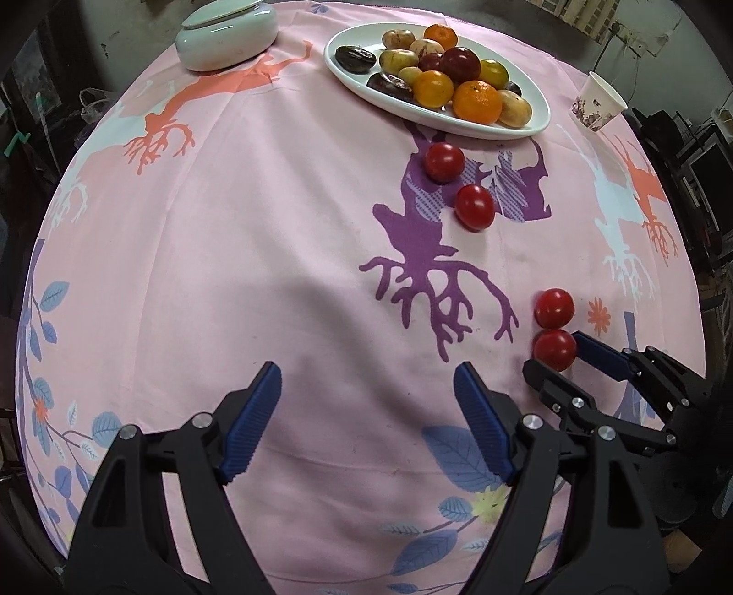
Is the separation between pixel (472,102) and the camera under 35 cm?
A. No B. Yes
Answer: B. Yes
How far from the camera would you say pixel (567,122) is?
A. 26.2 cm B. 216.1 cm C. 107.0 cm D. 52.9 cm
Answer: A. 26.2 cm
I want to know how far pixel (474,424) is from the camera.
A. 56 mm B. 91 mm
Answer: B. 91 mm
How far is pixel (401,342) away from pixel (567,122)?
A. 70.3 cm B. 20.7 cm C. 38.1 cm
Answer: C. 38.1 cm
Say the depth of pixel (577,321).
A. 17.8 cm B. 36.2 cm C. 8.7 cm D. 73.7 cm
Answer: A. 17.8 cm
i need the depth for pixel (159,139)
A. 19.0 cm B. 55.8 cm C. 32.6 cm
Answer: A. 19.0 cm
